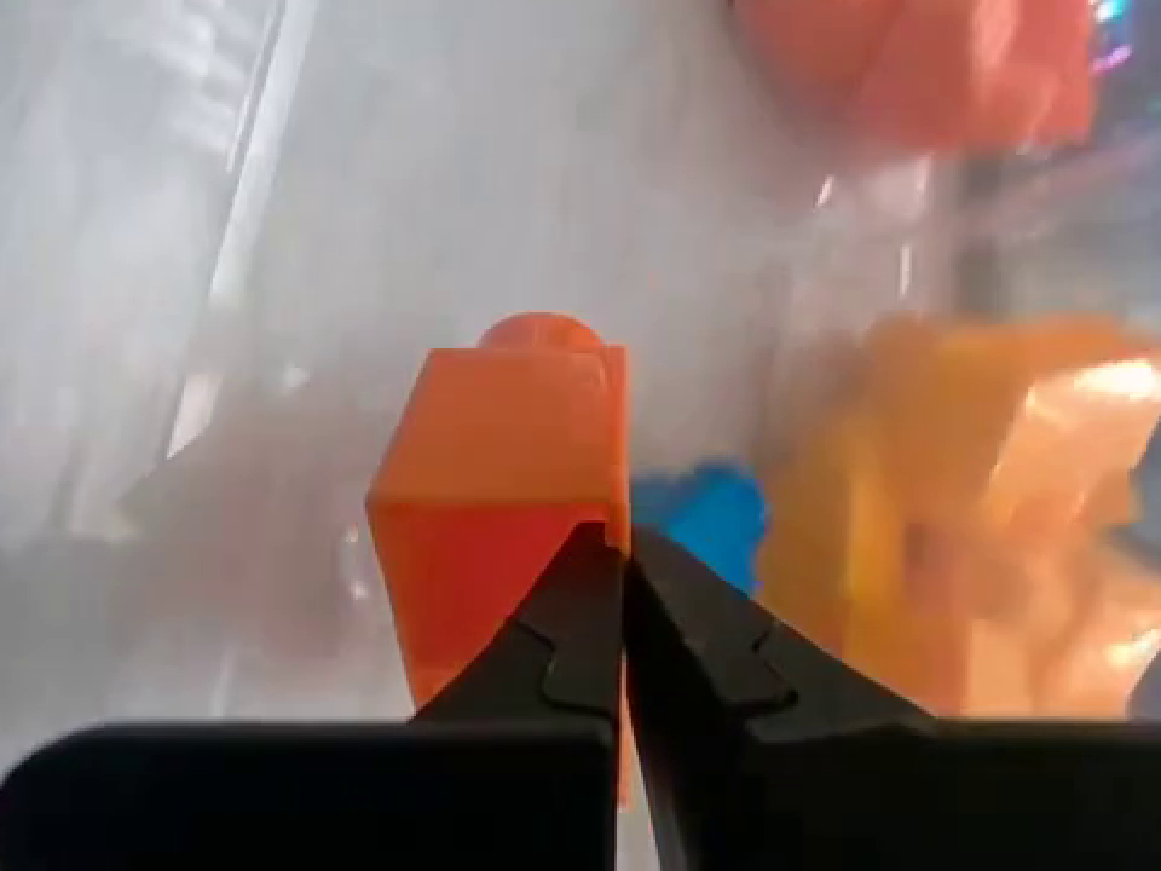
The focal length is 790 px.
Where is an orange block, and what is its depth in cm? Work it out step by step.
Pixel: (501, 470)
Opposite edges: (368, 511), (627, 506)
Span in pixels = sqrt((627 - 368)^2 + (511 - 506)^2) = 259 px
Physical span: about 3.1 cm
Distance from the camera = focal length * physical span / span in pixels = 790 * 3.1 / 259 = 9.5 cm
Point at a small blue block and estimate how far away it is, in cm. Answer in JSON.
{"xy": [707, 509], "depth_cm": 18.4}
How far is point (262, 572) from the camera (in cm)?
14.6
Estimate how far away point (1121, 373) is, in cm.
20.0
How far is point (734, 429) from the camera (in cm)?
24.6
